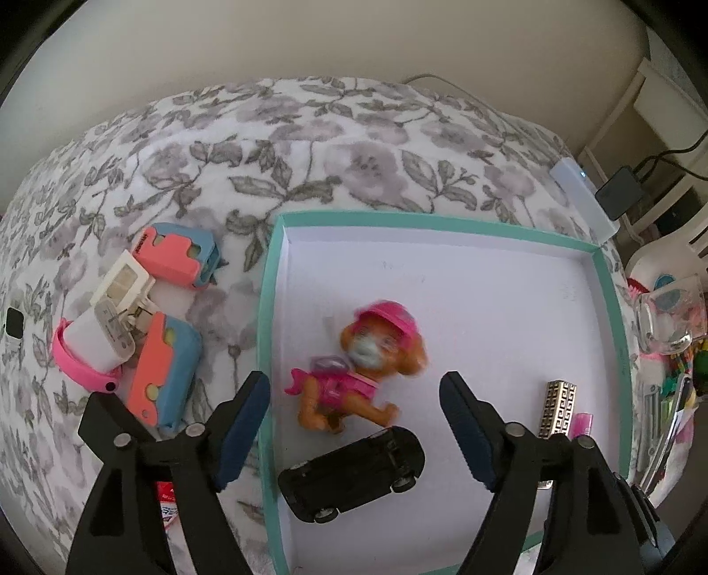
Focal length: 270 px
What's the depth of the spot at pixel (335, 397) in this frame in cm? Roughly is fine.
I'd say 13 cm.
The spot at pixel (446, 267) — depth in cm? Roughly is fine.
Roughly 18 cm from the viewpoint.
Quick one: depth of the spot at pixel (454, 379) in cm? Roughly is fine.
Roughly 10 cm.
